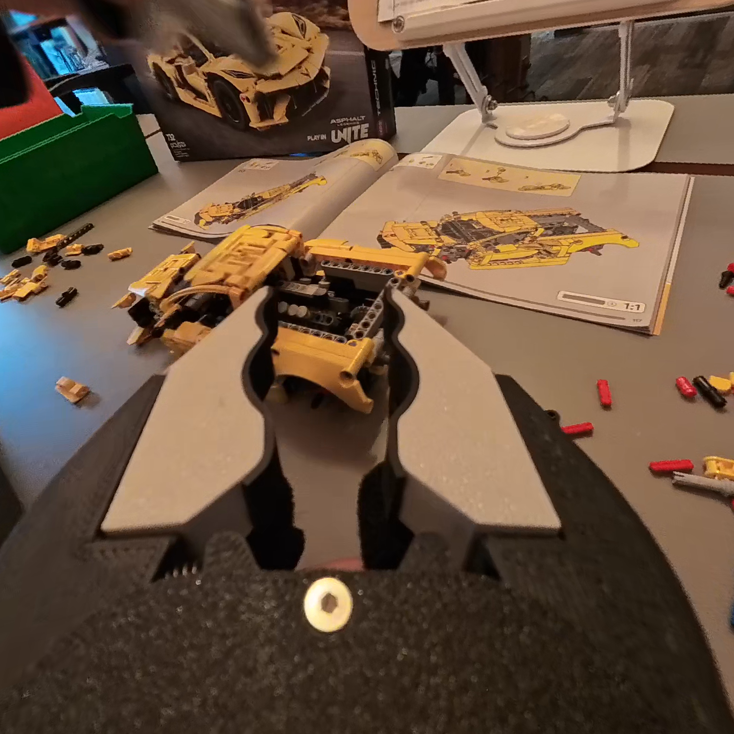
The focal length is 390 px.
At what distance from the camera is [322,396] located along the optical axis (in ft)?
0.760

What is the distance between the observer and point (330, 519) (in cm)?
20.0

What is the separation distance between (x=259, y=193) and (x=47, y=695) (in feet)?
1.659

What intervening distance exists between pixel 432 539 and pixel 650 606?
2.9 centimetres

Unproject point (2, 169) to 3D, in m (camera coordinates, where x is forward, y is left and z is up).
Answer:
(0.454, 0.477, 0.258)

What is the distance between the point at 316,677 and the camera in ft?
0.153

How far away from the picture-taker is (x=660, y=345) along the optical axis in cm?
23.3

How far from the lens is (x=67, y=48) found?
3114mm

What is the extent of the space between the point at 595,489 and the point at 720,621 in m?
0.135

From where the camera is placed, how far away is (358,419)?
0.770 feet

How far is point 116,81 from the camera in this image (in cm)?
96.2

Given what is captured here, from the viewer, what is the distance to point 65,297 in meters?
0.381

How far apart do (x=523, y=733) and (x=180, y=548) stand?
4.9cm

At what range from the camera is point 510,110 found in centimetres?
47.6

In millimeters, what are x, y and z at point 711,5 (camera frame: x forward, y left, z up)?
(247, -215, 228)

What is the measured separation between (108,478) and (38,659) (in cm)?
2.6

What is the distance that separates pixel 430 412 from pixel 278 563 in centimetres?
14.4

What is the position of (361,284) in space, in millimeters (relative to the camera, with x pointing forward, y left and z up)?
(265, 5, 57)
